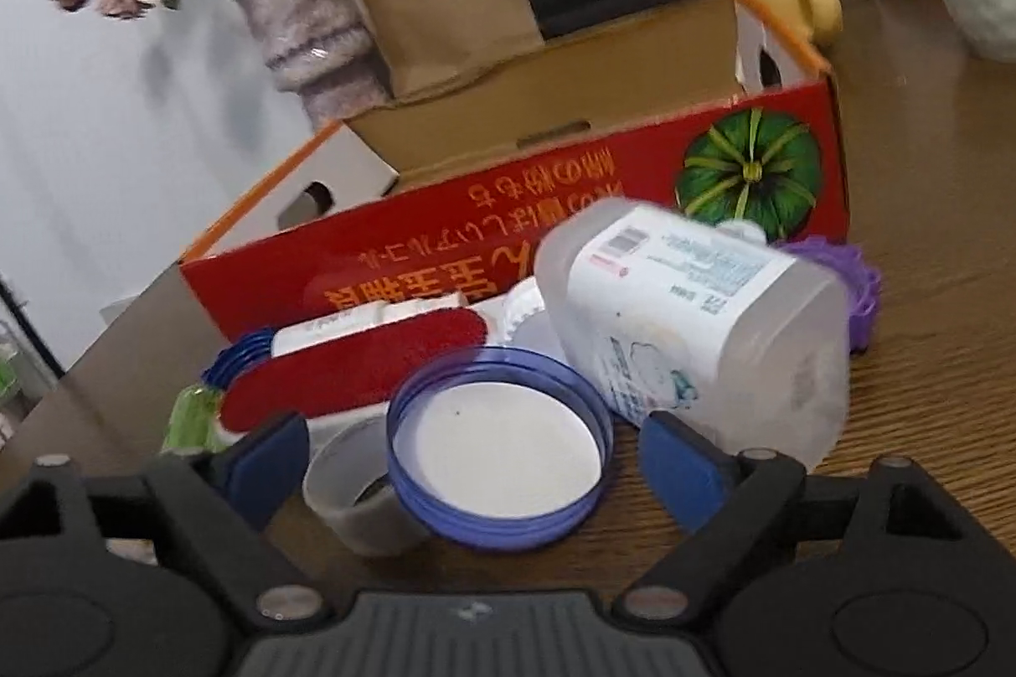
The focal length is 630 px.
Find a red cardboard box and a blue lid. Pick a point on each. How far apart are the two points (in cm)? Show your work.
Red cardboard box: at (588, 147), depth ≈ 23.3 cm
Blue lid: at (466, 365), depth ≈ 17.0 cm
Offset in the image plane ≈ 8.6 cm
Depth offset = 23.3 - 17.0 = 6.3 cm
Distance = √(offset in the image plane² + depth offset²) = √(8.6² + 6.3²) = 10.7 cm
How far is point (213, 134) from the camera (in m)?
0.939
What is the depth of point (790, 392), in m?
0.133
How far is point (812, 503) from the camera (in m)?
0.080
